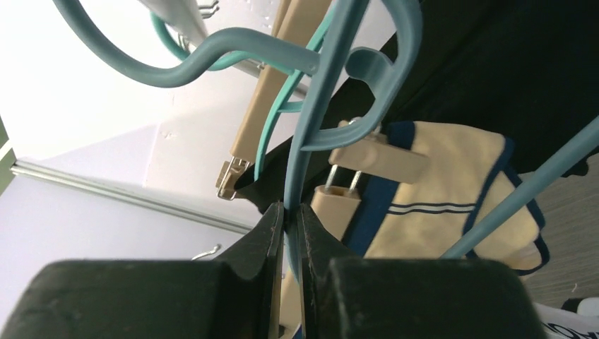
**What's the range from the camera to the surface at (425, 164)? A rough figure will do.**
about 19cm

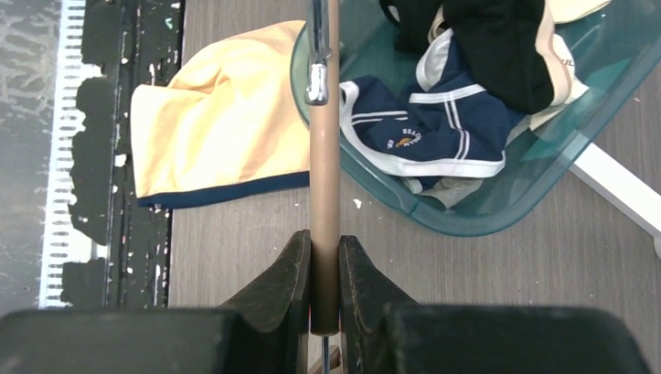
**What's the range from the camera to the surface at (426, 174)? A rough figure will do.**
about 36cm

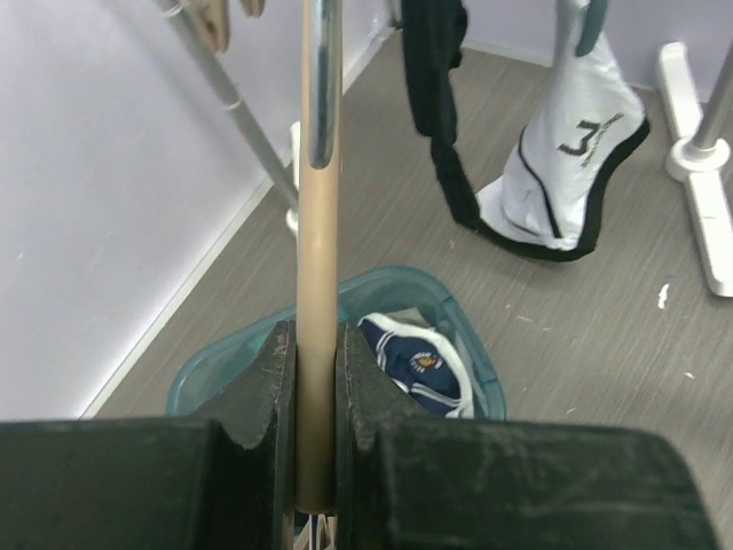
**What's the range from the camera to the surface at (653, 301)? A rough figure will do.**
about 59cm

